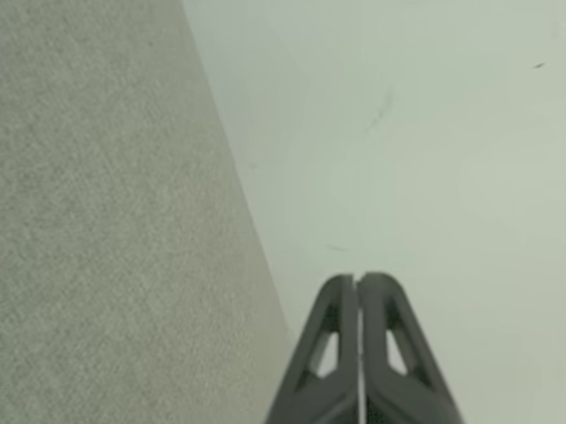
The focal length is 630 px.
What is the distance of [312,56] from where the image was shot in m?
0.615

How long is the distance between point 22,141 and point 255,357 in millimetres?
212

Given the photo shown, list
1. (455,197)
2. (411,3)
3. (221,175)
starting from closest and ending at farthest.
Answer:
(221,175)
(411,3)
(455,197)

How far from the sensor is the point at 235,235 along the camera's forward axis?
36.9 centimetres

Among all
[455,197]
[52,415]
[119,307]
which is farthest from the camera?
[455,197]

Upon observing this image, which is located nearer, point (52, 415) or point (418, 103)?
point (52, 415)

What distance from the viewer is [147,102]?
0.277 metres

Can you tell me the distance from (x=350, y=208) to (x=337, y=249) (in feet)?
0.198

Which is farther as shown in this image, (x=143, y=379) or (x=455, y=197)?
(x=455, y=197)

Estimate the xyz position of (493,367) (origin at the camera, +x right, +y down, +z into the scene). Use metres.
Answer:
(0.267, 0.201, 0.786)

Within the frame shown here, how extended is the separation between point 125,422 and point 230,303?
4.55 inches

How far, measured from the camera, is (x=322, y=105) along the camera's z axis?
0.642 meters

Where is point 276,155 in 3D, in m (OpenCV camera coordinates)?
(-0.008, -0.061, 0.683)

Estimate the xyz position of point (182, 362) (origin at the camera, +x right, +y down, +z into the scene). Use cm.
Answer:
(-4.2, 6.3, 26.8)

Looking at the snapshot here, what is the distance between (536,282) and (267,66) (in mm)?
391

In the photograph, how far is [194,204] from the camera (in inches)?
12.18

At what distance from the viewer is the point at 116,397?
221 mm

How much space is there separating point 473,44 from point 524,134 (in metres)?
0.109

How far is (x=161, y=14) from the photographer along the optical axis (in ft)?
1.045

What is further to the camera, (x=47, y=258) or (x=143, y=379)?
(x=143, y=379)

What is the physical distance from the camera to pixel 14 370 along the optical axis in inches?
7.02

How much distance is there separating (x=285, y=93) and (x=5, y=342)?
1.629ft

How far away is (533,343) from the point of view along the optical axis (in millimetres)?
754
